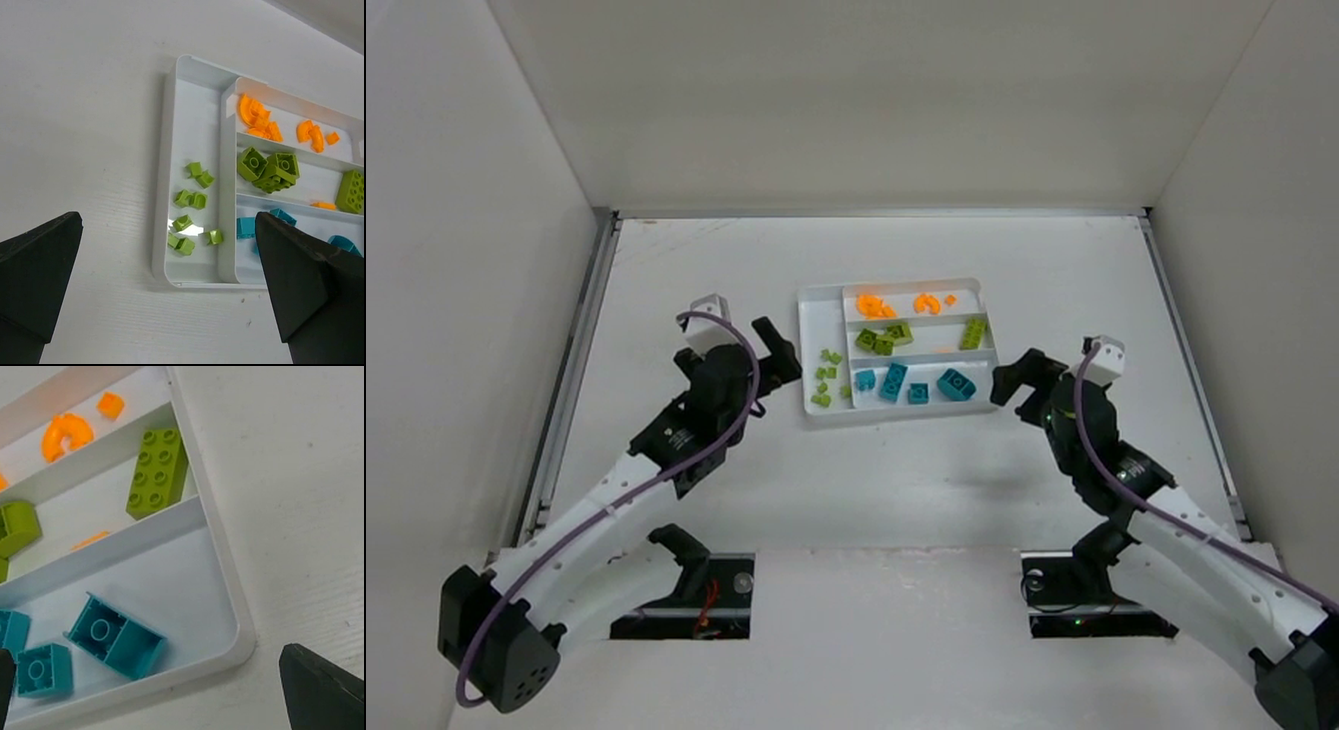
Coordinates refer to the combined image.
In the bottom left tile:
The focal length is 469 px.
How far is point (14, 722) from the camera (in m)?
0.308
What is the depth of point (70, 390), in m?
0.388
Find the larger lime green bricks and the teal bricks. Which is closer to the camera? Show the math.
Larger lime green bricks: at (157, 469), depth ≈ 32.3 cm
Teal bricks: at (115, 637), depth ≈ 28.6 cm
Comparison: 28.6 < 32.3
Answer: teal bricks
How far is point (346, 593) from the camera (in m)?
0.268
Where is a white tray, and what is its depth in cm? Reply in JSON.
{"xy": [183, 581], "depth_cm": 31.3}
